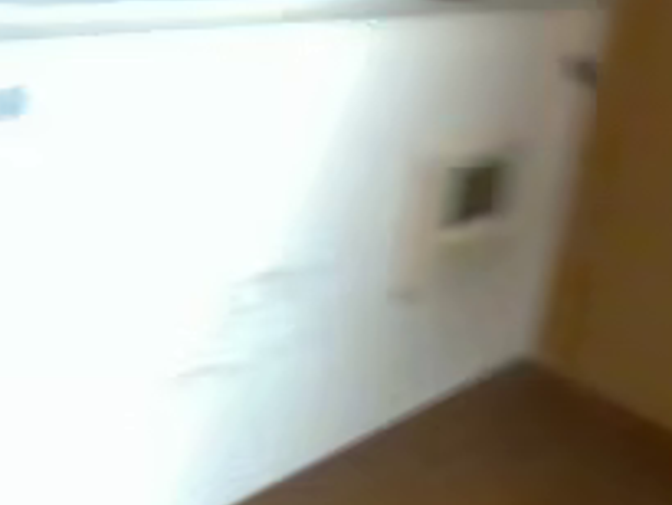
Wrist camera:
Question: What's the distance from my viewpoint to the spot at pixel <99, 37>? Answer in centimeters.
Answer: 60.7 centimeters

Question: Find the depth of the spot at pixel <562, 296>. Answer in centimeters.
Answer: 106.6 centimeters

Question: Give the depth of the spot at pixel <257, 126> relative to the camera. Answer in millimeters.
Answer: 706 millimeters

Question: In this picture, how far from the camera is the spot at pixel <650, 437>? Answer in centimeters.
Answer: 97.8 centimeters

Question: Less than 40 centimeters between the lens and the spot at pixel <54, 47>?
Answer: no

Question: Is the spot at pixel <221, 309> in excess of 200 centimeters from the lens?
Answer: no

